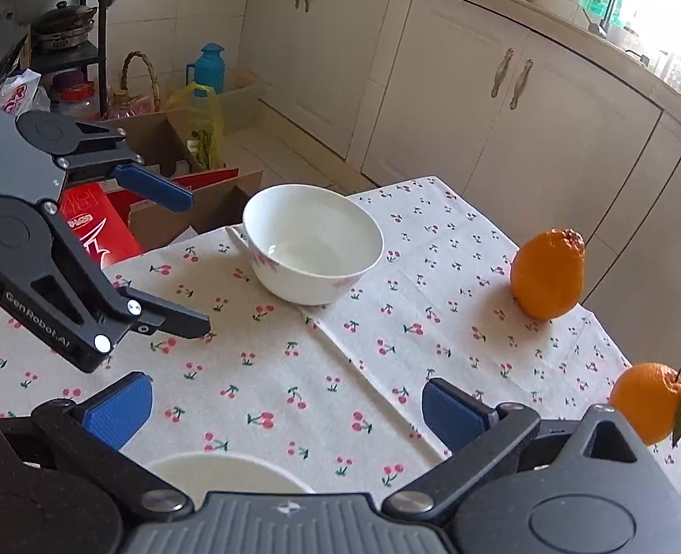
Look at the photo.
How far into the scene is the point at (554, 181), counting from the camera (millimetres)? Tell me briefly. 932 mm from the camera.
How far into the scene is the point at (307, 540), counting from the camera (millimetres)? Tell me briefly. 46 mm from the camera.
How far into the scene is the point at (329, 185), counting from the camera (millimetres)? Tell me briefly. 1515 mm from the camera.
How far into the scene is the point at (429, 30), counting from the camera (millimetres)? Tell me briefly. 1017 mm from the camera.
